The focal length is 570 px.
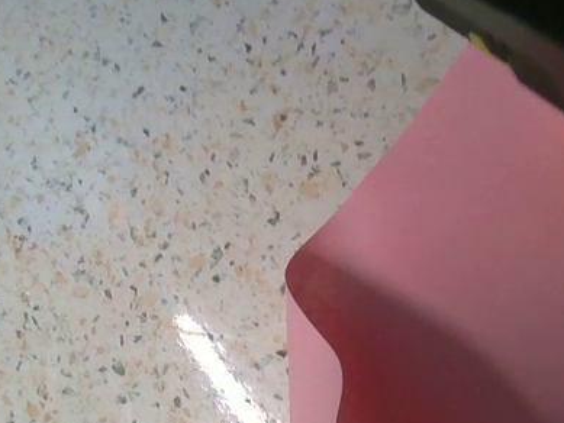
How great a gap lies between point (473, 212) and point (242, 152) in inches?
2.38

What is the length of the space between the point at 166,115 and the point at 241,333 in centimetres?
6.5

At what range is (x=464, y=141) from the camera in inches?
4.81

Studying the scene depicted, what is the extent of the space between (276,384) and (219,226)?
4.2 centimetres

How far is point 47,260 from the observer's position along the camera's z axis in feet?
0.561

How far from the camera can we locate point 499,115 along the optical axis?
0.392 feet

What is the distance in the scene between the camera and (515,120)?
11.7cm

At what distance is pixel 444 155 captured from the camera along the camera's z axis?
0.124 metres

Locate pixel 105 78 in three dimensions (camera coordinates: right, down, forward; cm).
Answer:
(-5.1, -3.8, 17.5)

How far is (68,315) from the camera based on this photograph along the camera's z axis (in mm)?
163

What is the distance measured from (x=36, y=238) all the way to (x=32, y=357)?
1.38 inches

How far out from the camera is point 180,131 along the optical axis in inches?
6.24

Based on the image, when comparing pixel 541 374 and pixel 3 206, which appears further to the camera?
pixel 3 206

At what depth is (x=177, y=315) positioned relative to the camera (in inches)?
5.80

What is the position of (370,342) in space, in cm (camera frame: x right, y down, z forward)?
(2.0, 2.9, 12.4)

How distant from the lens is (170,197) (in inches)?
6.13

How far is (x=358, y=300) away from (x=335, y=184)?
0.028 meters

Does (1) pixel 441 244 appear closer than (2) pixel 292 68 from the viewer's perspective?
Yes

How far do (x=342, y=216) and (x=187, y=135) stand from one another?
51mm

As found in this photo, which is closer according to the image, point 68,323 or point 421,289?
point 421,289

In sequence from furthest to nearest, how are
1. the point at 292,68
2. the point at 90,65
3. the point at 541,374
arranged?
the point at 90,65
the point at 292,68
the point at 541,374

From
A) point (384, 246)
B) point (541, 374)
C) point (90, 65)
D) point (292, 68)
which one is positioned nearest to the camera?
point (541, 374)

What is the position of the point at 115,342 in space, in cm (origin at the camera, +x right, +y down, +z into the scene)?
(-4.5, 3.6, 15.4)
